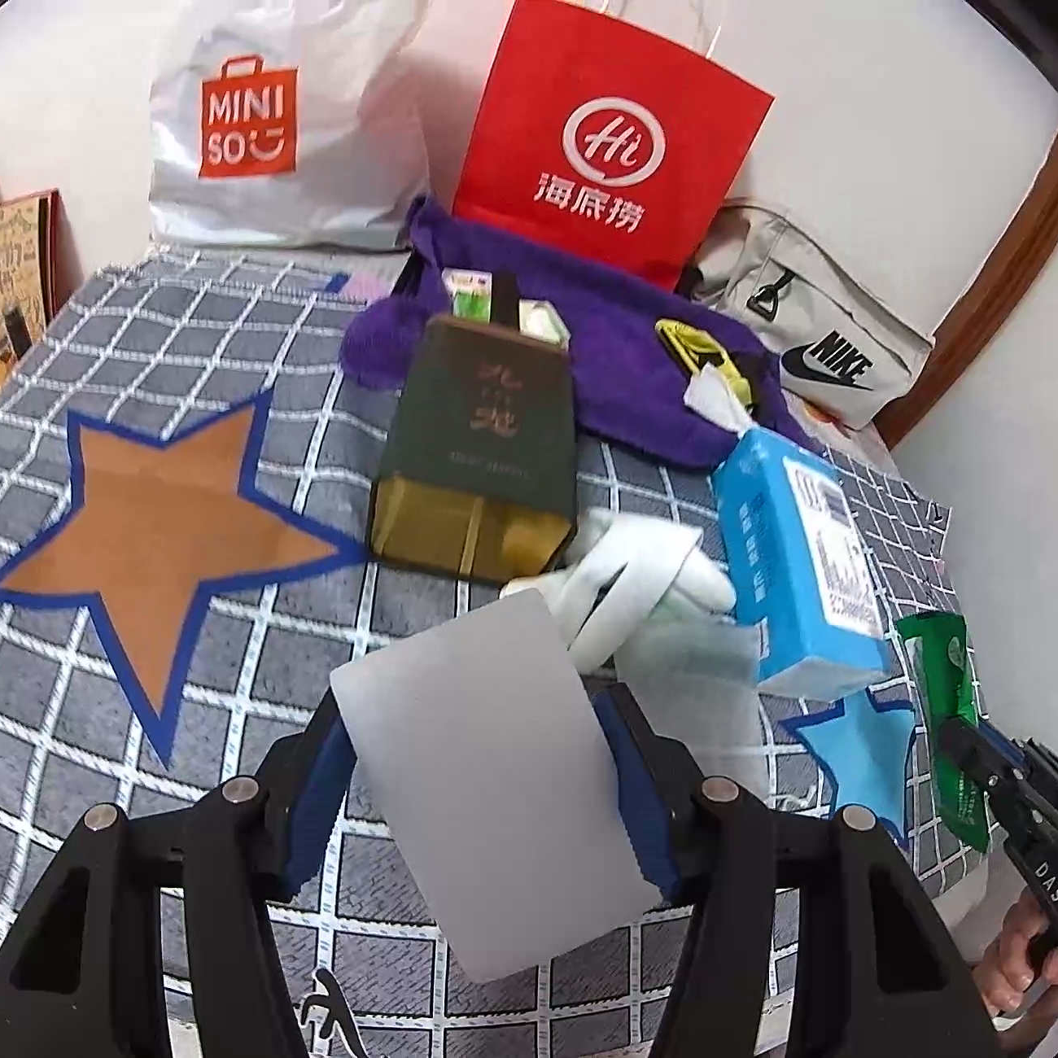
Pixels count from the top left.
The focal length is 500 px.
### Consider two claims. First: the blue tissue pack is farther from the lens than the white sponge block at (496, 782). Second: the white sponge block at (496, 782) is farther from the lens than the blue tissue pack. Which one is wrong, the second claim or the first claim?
The second claim.

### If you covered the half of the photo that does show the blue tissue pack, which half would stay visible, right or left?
Left.

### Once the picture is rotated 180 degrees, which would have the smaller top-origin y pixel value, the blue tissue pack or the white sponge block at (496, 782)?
The white sponge block.

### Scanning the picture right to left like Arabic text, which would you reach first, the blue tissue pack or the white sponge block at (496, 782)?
The blue tissue pack.

